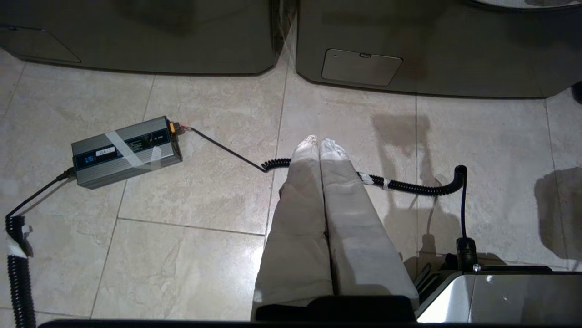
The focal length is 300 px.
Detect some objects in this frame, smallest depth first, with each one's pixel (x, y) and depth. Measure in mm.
- dark grey machine base: [456, 48]; 566 mm
- dark grey machine base: [183, 36]; 605 mm
- silver power inverter: [100, 160]; 647 mm

